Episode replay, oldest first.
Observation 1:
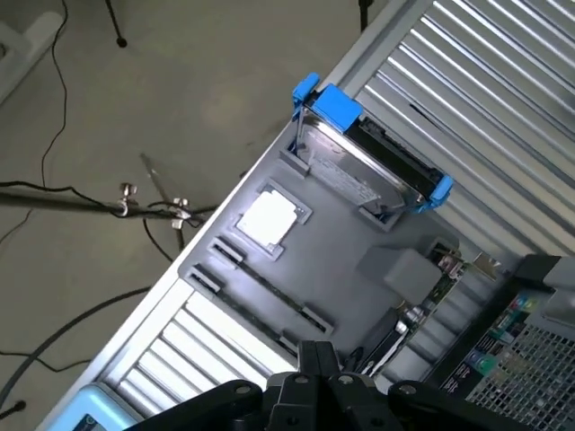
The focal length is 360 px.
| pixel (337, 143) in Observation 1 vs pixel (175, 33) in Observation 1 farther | Pixel (175, 33) in Observation 1. |
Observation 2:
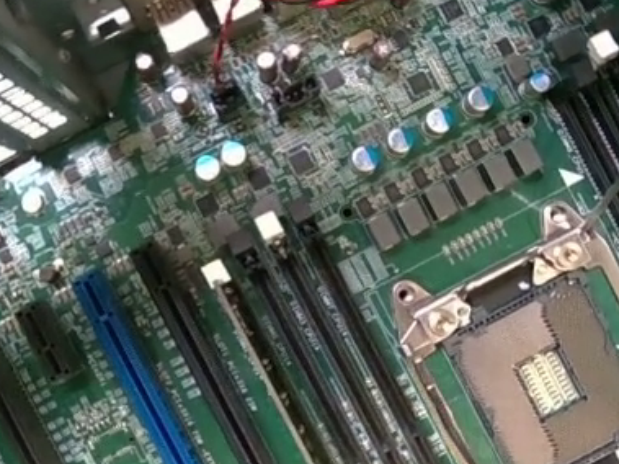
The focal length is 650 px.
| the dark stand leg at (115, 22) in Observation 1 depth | 120.6 cm. |
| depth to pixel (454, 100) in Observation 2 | 21.6 cm. |
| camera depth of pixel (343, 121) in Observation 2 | 21.4 cm. |
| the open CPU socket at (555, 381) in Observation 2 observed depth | 21.1 cm. |
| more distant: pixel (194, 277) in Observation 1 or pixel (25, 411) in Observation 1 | Pixel (25, 411) in Observation 1. |
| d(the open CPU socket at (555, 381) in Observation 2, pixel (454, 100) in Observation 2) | 9.8 cm. |
